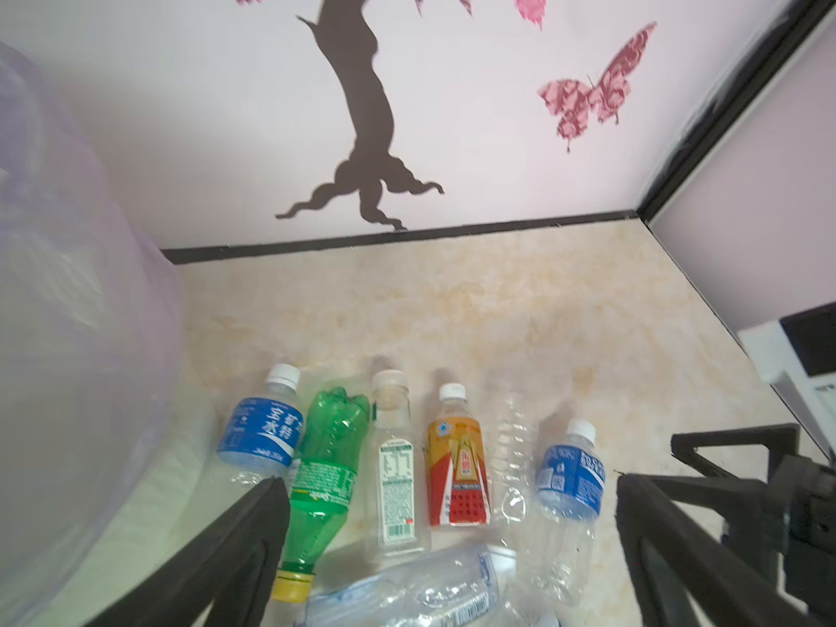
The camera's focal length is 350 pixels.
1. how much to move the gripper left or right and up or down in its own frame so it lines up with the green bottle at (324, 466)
left: 107 mm / down: 176 mm
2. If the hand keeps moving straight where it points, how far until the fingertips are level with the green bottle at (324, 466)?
154 mm
